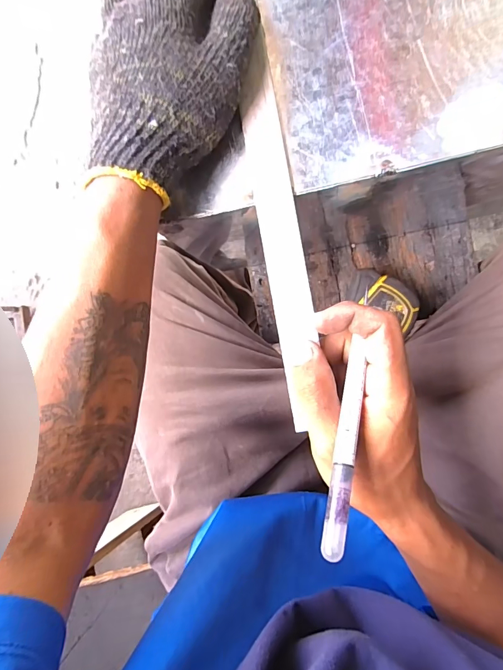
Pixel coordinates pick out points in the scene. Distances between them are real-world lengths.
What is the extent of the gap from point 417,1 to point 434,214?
209mm

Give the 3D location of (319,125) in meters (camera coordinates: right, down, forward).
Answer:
(0.045, -0.139, 0.248)

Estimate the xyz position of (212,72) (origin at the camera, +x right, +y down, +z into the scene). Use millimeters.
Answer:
(-22, -154, 223)

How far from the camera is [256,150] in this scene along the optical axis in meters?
0.254

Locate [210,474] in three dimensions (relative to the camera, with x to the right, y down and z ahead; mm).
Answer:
(-41, 142, 385)

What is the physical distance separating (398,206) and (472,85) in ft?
0.599

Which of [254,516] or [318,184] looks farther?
[254,516]

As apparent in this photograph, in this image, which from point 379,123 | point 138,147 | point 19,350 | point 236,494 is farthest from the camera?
point 19,350

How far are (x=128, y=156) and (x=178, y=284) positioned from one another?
0.542 feet

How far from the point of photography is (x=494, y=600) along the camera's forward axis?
23.0 cm

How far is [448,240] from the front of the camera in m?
0.397

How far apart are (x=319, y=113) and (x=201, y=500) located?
0.358 metres

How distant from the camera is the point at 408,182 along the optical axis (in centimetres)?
40.0

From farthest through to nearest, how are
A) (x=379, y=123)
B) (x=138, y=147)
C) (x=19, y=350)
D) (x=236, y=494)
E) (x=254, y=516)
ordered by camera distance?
1. (x=19, y=350)
2. (x=236, y=494)
3. (x=254, y=516)
4. (x=379, y=123)
5. (x=138, y=147)

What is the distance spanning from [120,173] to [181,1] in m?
0.106

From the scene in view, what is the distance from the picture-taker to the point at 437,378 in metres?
0.341

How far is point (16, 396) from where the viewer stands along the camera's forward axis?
79.6 centimetres

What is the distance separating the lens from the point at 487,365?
0.324m

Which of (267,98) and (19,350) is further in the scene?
(19,350)

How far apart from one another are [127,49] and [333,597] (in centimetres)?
36.3

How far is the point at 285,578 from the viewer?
287mm

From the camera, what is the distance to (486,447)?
32.9 centimetres

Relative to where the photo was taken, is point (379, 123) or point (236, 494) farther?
point (236, 494)
